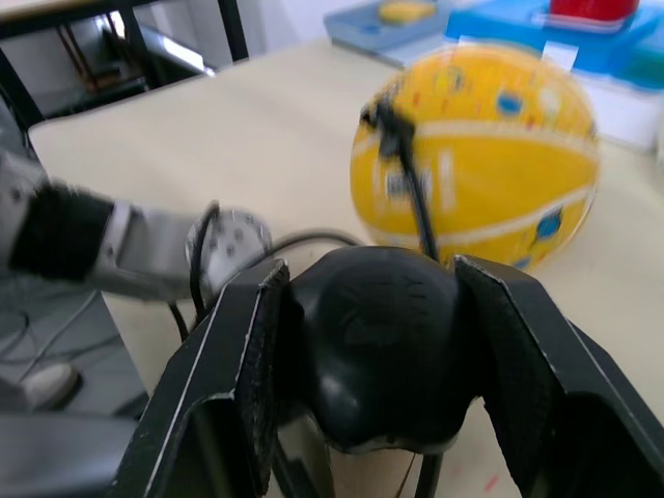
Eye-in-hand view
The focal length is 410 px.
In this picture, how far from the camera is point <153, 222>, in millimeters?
269
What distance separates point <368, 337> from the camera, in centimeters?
7.4
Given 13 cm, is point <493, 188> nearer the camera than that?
no
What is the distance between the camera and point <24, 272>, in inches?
9.4
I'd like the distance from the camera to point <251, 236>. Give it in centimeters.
27.2
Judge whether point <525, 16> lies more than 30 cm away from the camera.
yes
